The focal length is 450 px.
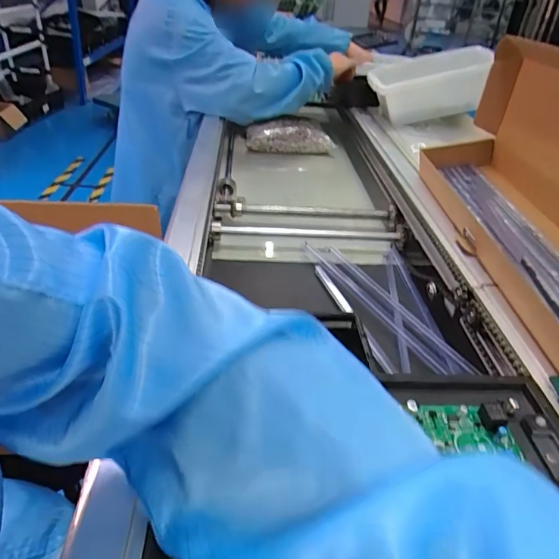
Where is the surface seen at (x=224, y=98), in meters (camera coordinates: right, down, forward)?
(-0.122, -0.402, 1.003)

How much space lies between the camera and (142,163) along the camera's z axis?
140.7 centimetres

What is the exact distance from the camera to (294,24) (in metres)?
1.27

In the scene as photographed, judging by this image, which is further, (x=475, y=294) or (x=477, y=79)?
(x=477, y=79)

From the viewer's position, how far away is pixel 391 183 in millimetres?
835

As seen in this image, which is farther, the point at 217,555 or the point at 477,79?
the point at 477,79

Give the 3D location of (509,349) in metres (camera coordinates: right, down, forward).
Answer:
(0.236, 0.072, 0.463)

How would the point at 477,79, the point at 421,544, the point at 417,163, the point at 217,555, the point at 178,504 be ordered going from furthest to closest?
1. the point at 477,79
2. the point at 417,163
3. the point at 178,504
4. the point at 217,555
5. the point at 421,544

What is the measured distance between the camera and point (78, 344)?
21.2cm

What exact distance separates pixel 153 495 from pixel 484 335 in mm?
407

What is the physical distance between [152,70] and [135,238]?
3.010ft

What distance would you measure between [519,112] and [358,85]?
0.50 meters

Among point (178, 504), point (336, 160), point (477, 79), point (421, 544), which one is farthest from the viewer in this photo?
point (336, 160)

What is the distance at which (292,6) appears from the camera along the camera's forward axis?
2265 mm

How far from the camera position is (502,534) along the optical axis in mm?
176

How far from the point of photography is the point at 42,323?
20.8 centimetres

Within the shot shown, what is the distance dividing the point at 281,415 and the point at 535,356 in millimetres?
327

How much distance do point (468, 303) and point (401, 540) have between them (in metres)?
0.41

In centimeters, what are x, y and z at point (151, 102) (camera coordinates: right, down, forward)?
(-31.1, -42.9, 109.1)

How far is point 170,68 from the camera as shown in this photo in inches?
39.87

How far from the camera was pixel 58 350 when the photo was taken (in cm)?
21.9

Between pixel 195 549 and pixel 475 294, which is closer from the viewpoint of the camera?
pixel 195 549

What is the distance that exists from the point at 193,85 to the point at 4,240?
36.39 inches
